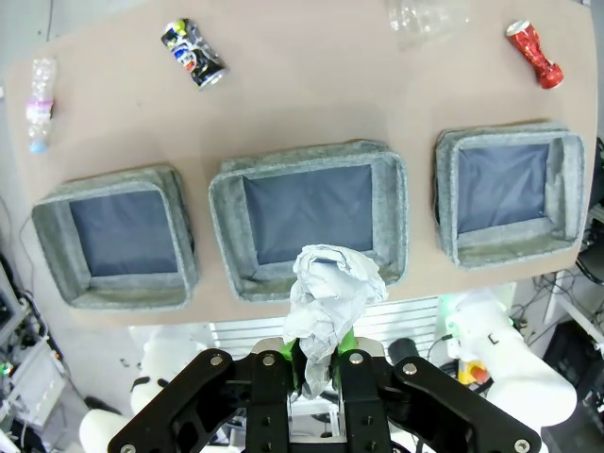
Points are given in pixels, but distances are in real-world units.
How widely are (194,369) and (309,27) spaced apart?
19.62 inches

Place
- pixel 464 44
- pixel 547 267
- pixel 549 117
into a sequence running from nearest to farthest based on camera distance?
pixel 464 44 → pixel 549 117 → pixel 547 267

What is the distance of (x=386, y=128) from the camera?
519mm

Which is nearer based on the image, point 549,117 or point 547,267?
point 549,117

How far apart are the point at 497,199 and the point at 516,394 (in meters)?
0.372

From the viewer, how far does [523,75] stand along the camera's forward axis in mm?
479

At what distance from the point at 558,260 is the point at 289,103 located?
670 millimetres

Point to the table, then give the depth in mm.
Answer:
(284, 104), 499 mm

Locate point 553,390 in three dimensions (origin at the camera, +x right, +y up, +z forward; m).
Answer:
(0.461, -0.296, 0.466)

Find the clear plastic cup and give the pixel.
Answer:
(429,18)

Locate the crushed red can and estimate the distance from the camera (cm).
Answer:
(534, 53), 42.8 cm

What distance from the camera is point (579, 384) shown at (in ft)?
5.361

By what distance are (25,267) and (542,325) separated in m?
3.384

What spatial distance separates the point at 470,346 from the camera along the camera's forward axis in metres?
0.754

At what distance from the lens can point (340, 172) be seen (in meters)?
0.537

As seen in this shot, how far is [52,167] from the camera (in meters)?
0.514

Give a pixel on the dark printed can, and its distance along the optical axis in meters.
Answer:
[192, 53], 0.425 meters

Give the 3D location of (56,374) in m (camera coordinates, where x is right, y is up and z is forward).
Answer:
(-1.822, -1.045, 1.859)

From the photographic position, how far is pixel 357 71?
1.580ft

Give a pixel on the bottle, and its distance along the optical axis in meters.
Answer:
(40,100), 0.427 meters

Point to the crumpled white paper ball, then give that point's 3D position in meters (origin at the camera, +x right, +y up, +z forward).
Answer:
(332, 300), at (0.010, -0.026, 0.124)

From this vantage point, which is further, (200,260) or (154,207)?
(200,260)

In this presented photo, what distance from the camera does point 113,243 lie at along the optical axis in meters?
0.573
